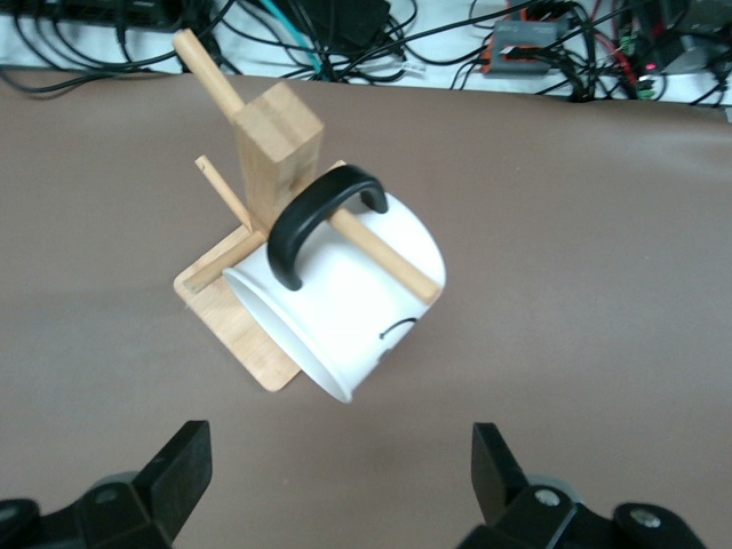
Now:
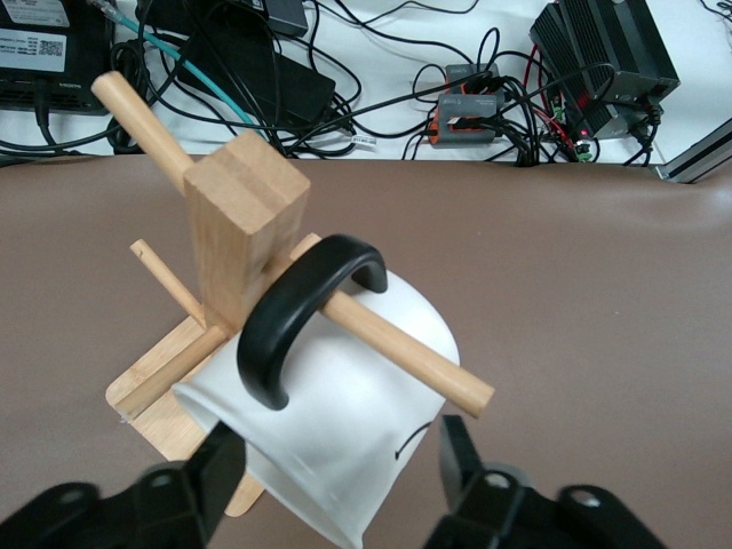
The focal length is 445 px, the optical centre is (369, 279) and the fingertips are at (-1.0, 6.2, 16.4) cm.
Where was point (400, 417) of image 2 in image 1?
[387, 309]
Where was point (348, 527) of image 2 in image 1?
[340, 379]
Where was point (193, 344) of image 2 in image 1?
[241, 243]
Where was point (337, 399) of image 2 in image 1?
[339, 289]
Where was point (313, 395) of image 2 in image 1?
[321, 284]
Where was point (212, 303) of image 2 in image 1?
[255, 212]
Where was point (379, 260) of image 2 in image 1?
[378, 187]
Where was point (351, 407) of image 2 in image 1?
[349, 296]
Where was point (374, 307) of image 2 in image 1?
[370, 223]
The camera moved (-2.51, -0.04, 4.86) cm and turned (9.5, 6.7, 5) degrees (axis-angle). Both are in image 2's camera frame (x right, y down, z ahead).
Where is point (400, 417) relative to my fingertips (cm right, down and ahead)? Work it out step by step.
Match in image 1: (387, 309)
Lens distortion: small
With the camera's turn undone = (387, 309) rotated by (-9.5, -6.7, -5) degrees = (341, 385)
Disparity in x = 341 − 400 = -59 px
Pixels from centre = 341 − 369 = -28 px
Depth = (focal length × move right − pixels from centre × move ahead) ÷ disparity = (445 × (-2.51) − (-28) × 4.86) ÷ (-59) = (-1116.95 − (-136.08)) ÷ (-59) = -980.87 ÷ (-59) = 16.6 cm
Right of the camera = (x − centre x) × depth ÷ focal length = (400 − 369) × 16.6 ÷ 445 = 1.2 cm
Down from the camera = (y − centre y) × depth ÷ focal length = (417 − 279) × 16.6 ÷ 445 = 5.1 cm
From the fingertips = (right, down, depth) − fingertips = (1.2, 5.1, 16.6) − (-1.0, 6.2, 16.4) = (2.2, -1.1, 0.2) cm
If I closed now, would that point be between the fingertips? maybe
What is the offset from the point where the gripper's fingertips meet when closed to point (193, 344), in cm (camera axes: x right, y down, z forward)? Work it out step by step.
Match in image 1: (241, 243)
Lens distortion: small
With the camera's turn undone = (241, 243) rotated by (-9.5, -6.7, -5) degrees = (182, 331)
Disparity in y = 331 − 344 = -13 px
Pixels from centre = 331 − 279 = 52 px
Depth = (focal length × move down − pixels from centre × move ahead) ÷ disparity = (445 × (-0.04) − 52 × 4.86) ÷ (-13) = (-17.8 − 252.72) ÷ (-13) = -270.52 ÷ (-13) = 20.8 cm
Right of the camera = (x − centre x) × depth ÷ focal length = (193 − 369) × 20.8 ÷ 445 = -8.2 cm
Down from the camera = (y − centre y) × depth ÷ focal length = (344 − 279) × 20.8 ÷ 445 = 3.0 cm
From the fingertips = (right, down, depth) − fingertips = (-8.2, 3.0, 20.8) − (-1.0, 6.2, 16.4) = (-7.2, -3.2, 4.4) cm
If I closed now, would that point be between the fingertips? no
